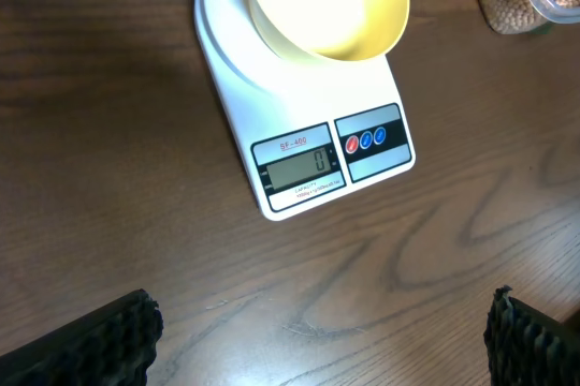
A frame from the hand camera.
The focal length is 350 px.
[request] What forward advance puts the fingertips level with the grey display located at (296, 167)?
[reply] 18.5cm in the pointing direction.
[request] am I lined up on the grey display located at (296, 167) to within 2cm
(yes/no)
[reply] no
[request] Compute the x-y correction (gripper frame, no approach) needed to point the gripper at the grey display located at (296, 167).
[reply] It's 2.3cm left and 3.1cm down in the gripper's frame.
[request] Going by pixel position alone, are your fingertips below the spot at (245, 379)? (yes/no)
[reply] No.
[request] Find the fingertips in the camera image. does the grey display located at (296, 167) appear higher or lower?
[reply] The grey display located at (296, 167) is higher in the camera image.
